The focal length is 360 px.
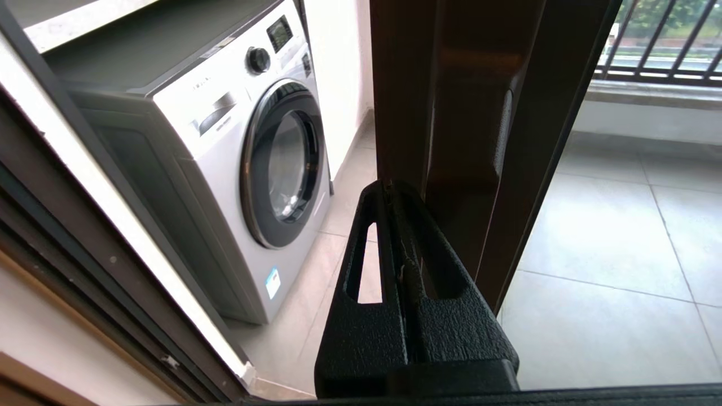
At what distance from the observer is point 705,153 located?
4.696ft

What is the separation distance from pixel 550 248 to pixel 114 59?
131.1cm

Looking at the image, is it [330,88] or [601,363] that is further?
[330,88]

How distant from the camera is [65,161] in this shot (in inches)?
20.16

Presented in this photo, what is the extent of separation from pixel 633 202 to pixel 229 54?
140.6 centimetres

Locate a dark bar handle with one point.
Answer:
(502, 129)

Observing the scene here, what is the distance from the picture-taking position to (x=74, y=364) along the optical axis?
581 millimetres

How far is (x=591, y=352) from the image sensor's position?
3.203 ft

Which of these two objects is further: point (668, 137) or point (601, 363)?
point (668, 137)

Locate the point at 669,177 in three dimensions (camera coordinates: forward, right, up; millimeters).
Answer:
(1364, 1173, 84)

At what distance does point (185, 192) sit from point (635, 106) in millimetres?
1704

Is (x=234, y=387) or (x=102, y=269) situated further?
(x=234, y=387)

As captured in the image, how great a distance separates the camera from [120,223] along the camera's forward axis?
60.4 cm

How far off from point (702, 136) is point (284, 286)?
1.741m

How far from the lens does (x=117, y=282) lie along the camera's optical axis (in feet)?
2.006

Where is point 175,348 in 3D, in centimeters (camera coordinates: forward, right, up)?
(75.3, -38.5, -30.9)

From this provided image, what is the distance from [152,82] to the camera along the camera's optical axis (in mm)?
665

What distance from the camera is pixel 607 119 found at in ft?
5.064
